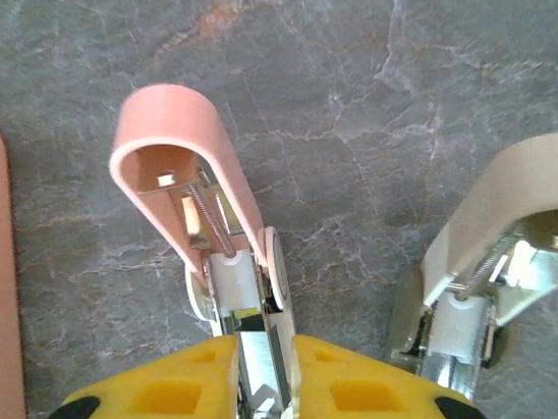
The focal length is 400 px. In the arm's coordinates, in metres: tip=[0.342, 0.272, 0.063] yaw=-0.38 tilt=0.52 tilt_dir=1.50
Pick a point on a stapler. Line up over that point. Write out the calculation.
Stapler: pixel (483, 292)
Spot straight below the gripper: (282, 323)
Offset right in the picture: about 0.056 m
Offset up in the picture: about 0.011 m
Picture right, in the arm's axes = (cos(yaw), sin(yaw)) = (cos(-0.38), sin(-0.38)) = (0.929, -0.371)
Picture up, in the arm's axes = (-sin(yaw), cos(yaw)) = (0.371, 0.929)
Move = offset right * picture right + offset up * picture up = 0.056 * (0.929, -0.371) + 0.011 * (0.371, 0.929) = (0.056, -0.011) m
Goal = tip + move = (0.342, 0.272) + (0.056, -0.011) = (0.398, 0.261) m
Length of the move = sqrt(0.056^2 + (-0.011)^2) = 0.057 m
Lined up to begin with (within 0.02 m)? 0.057 >= 0.02, so no
